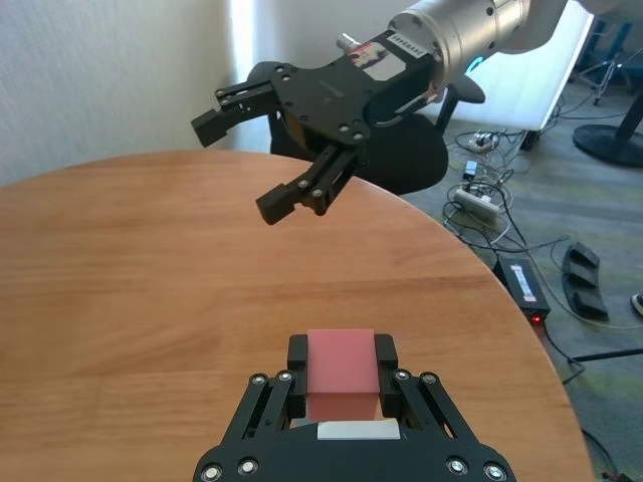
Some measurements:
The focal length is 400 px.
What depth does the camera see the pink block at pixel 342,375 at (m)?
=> 0.153 meters
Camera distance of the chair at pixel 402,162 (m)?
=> 1.144 meters
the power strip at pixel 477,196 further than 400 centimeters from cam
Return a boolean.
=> false
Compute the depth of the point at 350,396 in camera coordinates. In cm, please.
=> 15.0 centimeters
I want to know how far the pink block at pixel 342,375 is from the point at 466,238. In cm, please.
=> 147.9 centimeters
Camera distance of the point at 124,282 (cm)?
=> 32.8 centimeters
